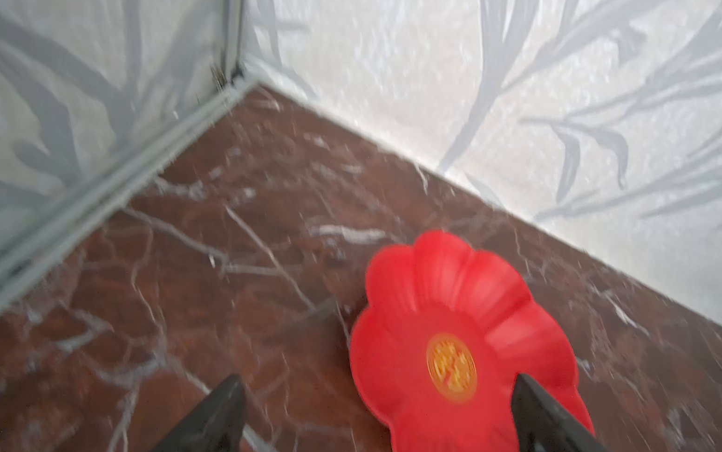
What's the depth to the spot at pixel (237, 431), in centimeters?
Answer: Close to 9.4 cm.
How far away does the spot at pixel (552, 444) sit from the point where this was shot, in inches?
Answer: Estimated at 2.8 in.
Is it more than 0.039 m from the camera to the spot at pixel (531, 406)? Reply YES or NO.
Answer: YES
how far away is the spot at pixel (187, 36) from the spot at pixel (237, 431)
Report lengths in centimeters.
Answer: About 48.1 cm.
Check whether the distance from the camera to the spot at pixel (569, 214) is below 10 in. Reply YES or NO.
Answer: NO
